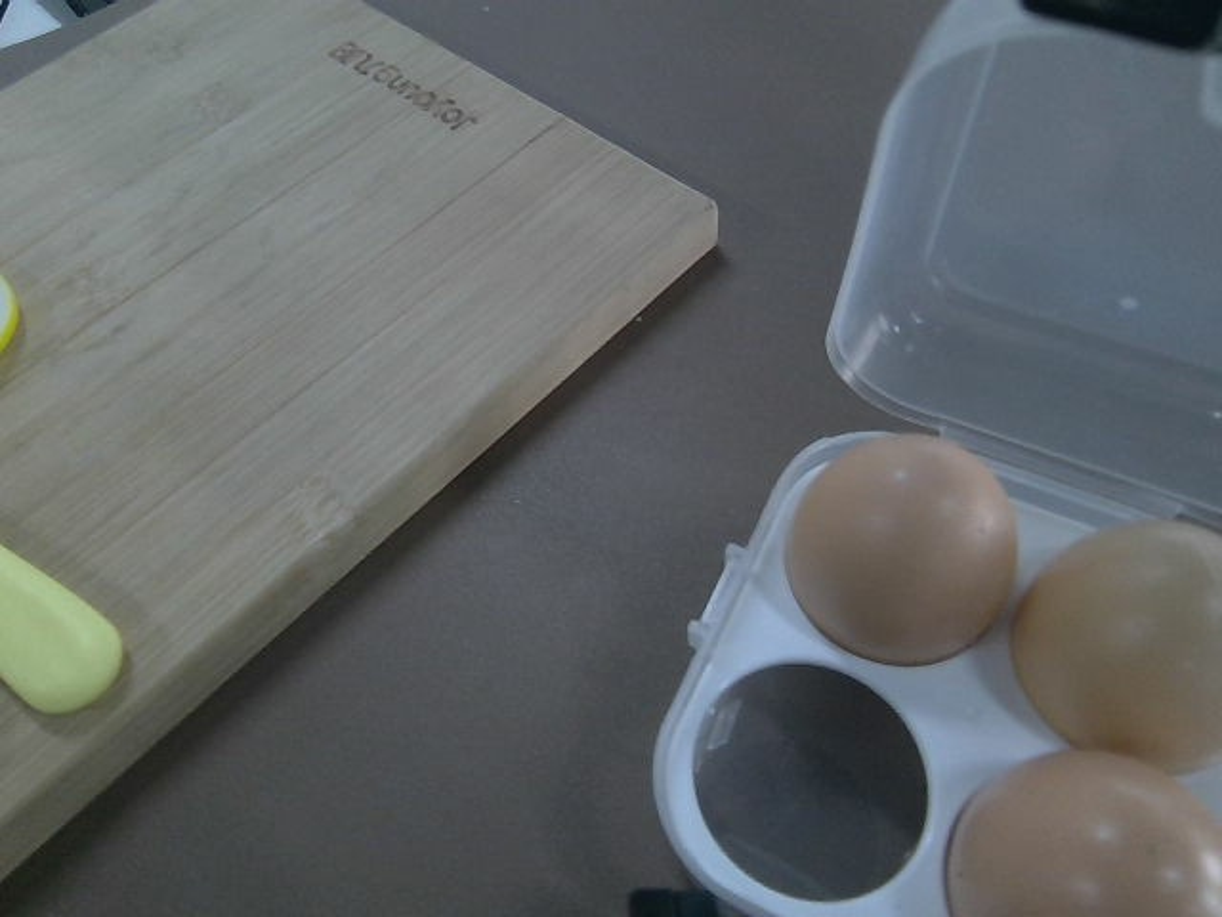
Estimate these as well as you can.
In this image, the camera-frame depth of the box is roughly 252 mm.
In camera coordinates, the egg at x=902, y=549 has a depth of 163 mm.
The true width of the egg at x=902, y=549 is 42 mm.
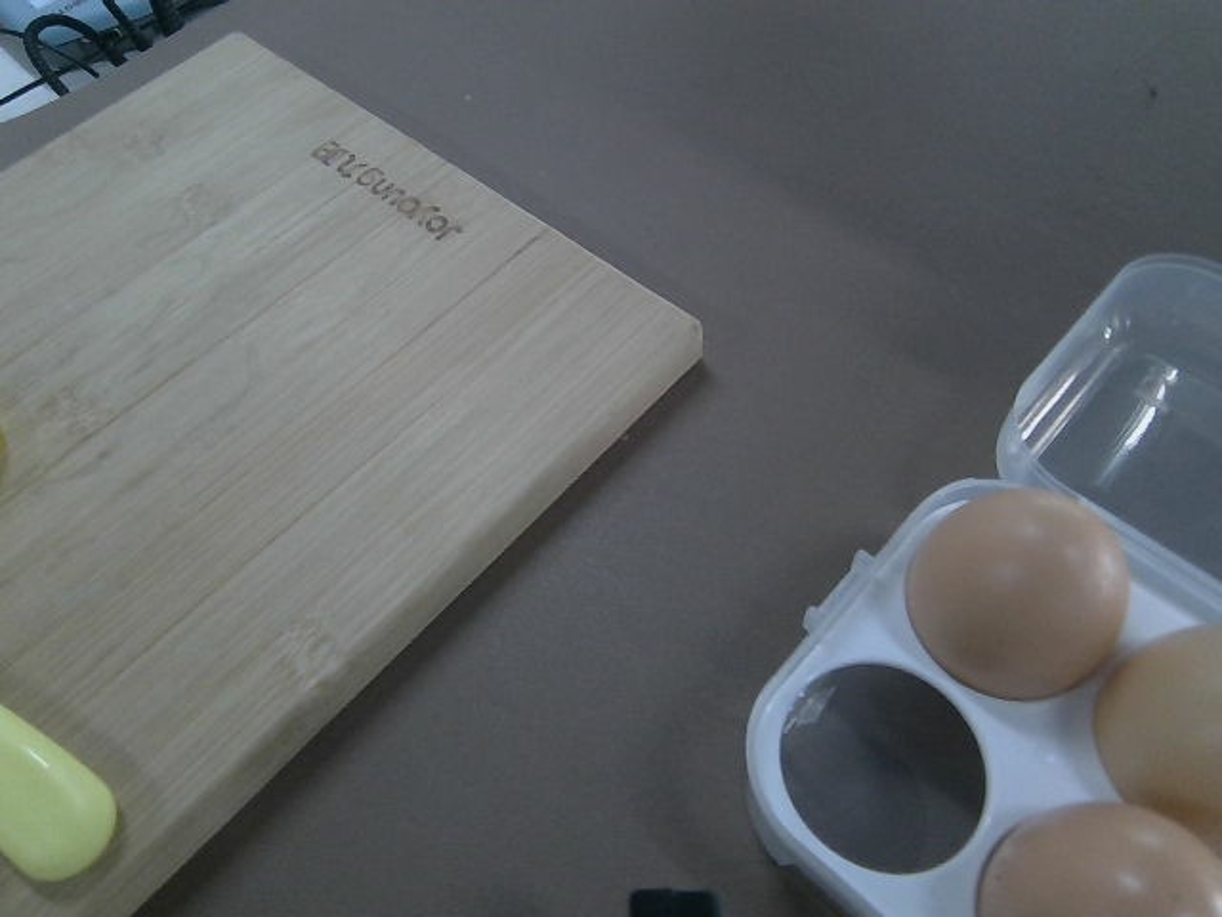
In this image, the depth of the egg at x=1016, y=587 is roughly 177 mm.
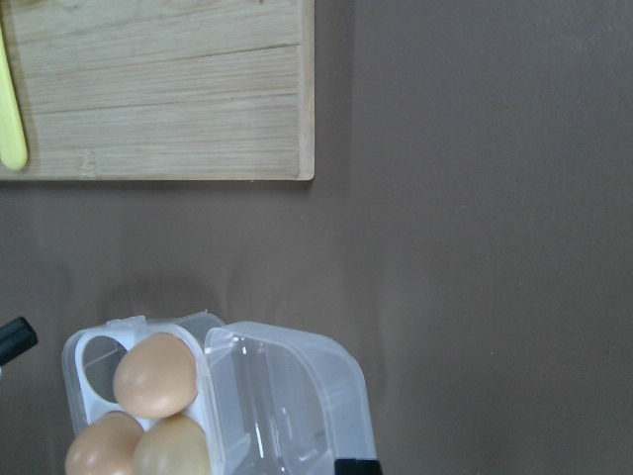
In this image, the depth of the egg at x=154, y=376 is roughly 235 mm.
